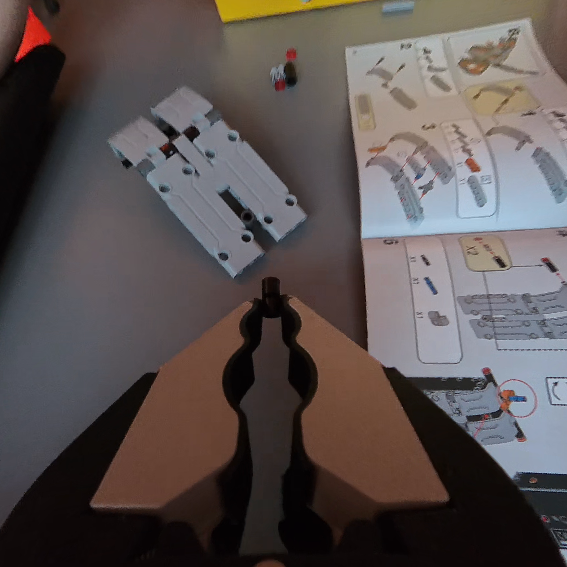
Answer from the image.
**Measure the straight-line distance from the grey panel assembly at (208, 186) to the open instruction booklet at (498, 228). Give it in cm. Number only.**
15.3

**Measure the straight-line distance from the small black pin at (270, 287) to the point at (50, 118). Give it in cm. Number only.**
28.1

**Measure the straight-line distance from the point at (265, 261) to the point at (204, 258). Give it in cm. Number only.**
3.6

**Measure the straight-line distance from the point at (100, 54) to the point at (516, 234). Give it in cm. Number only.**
37.0

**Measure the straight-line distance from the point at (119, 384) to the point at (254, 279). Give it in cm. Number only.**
8.8

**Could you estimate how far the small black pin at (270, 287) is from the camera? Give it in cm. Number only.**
14.6

